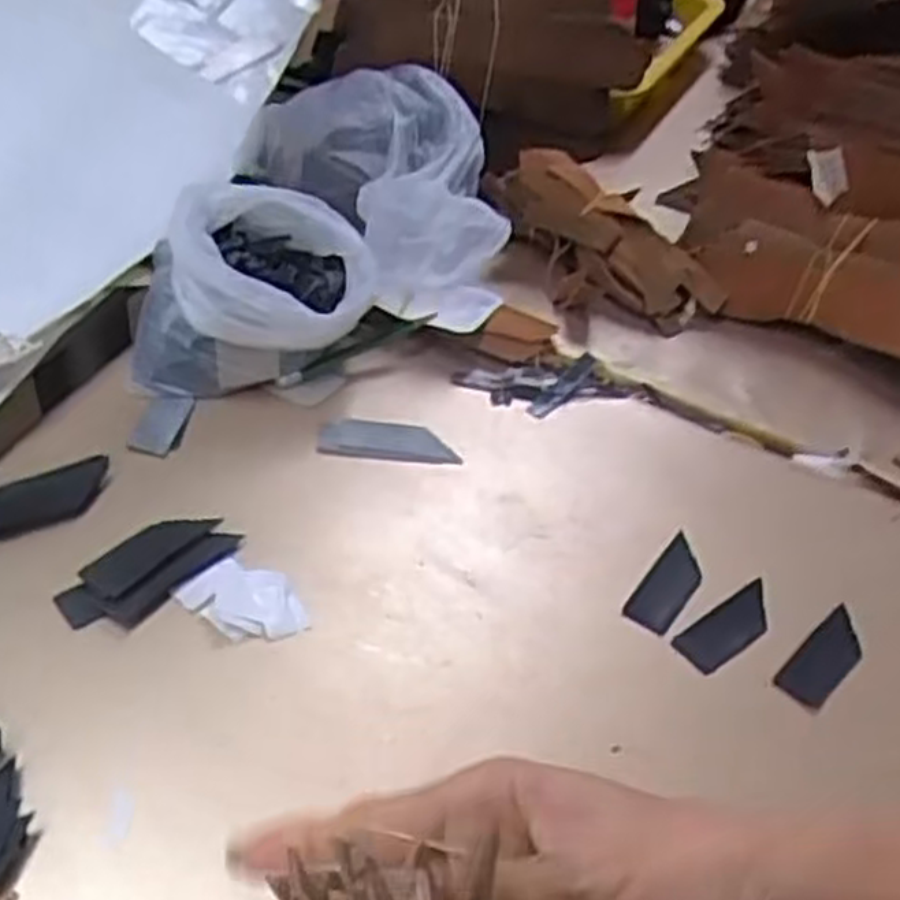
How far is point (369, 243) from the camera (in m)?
0.598
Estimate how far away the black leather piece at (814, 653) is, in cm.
49.7
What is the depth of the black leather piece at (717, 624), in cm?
50.4
